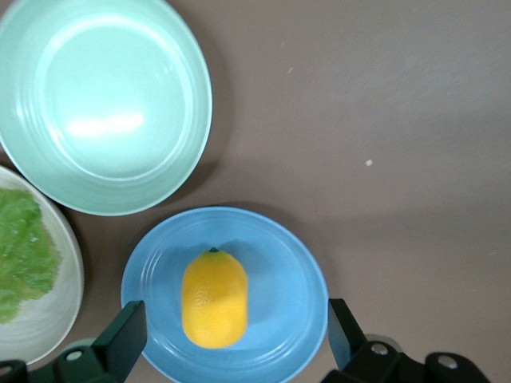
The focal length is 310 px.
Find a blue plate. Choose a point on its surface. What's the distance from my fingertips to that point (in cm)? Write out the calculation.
Where the fingertips would meet: at (237, 305), depth ≈ 16.4 cm
Blue plate: at (288, 295), depth ≈ 29.6 cm
Forward = object depth - fingertip depth = 29.6 - 16.4 = 13.2 cm
Right of the fingertips ≈ 4.1 cm
Down from the fingertips ≈ 3.9 cm
Distance = sqrt(forward^2 + right^2 + down^2) = sqrt(13.2^2 + 4.1^2 + 3.9^2) = 14.4 cm
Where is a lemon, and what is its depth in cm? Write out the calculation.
Location: (215, 281)
Edge pixels: (214, 248), (214, 348)
Span in pixels = 348 - 248 = 100 px
Physical span ≈ 8.3 cm
Depth = focal length * physical span / span in pixels = 310 * 8.3 / 100 = 25.7 cm
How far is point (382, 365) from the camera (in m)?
0.10
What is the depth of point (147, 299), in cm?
29.9
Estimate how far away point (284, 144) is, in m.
0.28
